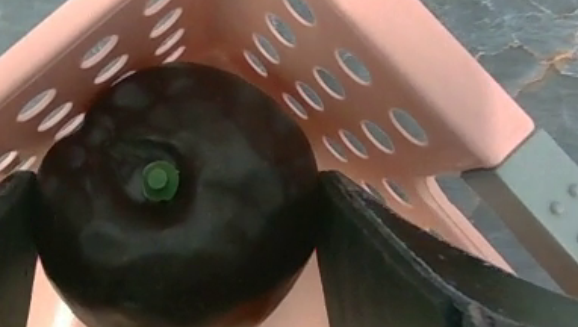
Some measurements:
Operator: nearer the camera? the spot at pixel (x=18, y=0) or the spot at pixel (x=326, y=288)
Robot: the spot at pixel (x=326, y=288)
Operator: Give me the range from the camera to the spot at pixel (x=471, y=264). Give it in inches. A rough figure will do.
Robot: 4 in
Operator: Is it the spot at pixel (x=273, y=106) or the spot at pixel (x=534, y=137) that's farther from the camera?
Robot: the spot at pixel (x=273, y=106)
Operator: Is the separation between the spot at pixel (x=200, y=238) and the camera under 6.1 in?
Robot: yes
